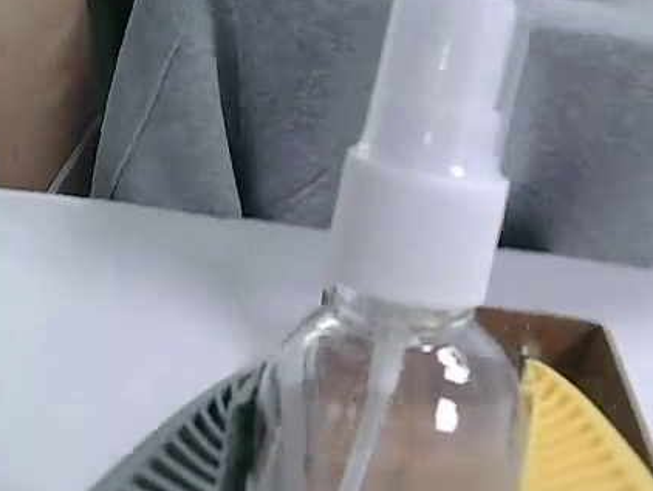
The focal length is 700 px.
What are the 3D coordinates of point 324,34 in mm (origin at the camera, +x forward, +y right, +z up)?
(411, -1, 124)

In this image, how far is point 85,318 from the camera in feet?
1.281

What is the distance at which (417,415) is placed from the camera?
93mm

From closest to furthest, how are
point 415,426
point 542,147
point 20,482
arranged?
point 415,426 → point 20,482 → point 542,147

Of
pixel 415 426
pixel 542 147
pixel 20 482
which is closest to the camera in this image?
pixel 415 426

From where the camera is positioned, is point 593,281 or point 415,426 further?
point 593,281

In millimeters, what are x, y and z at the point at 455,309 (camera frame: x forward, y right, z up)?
(94, 17, -9)

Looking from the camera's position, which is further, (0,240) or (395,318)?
(0,240)

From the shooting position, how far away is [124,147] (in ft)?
1.559

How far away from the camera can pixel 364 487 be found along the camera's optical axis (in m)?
0.095

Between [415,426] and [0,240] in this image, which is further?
[0,240]

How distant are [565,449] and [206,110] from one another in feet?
1.271

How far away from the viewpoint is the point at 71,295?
15.94 inches

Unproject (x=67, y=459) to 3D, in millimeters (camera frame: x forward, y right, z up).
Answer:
(324, -117, -96)

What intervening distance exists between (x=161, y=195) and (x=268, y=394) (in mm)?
387

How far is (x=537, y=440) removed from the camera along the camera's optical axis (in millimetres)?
102

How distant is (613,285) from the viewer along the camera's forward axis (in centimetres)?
43.3

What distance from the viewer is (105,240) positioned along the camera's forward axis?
0.441 meters

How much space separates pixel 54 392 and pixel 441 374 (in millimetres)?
303

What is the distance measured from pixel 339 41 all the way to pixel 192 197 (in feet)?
0.477

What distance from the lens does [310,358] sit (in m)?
0.101

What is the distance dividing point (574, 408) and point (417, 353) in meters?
0.032
